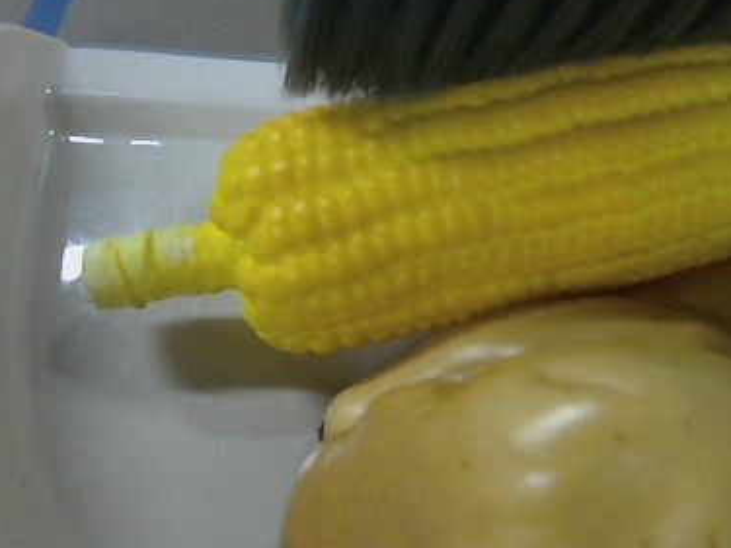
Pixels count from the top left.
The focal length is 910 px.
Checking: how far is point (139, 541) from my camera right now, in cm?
Looks like 18.8 cm.

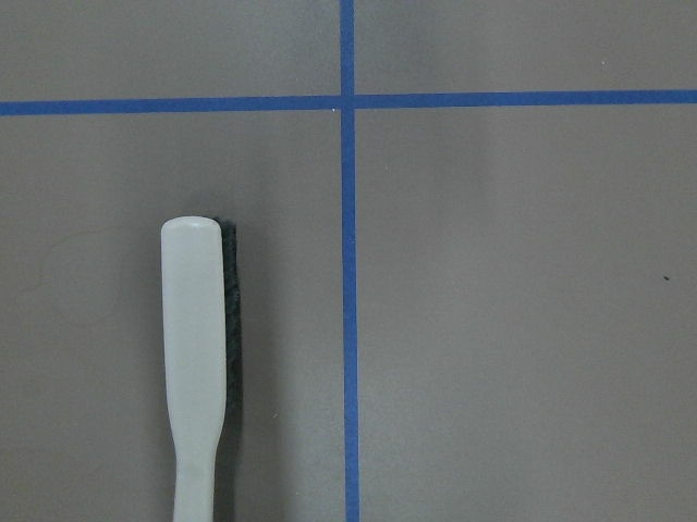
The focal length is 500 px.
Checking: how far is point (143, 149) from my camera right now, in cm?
Looks like 37.3 cm.

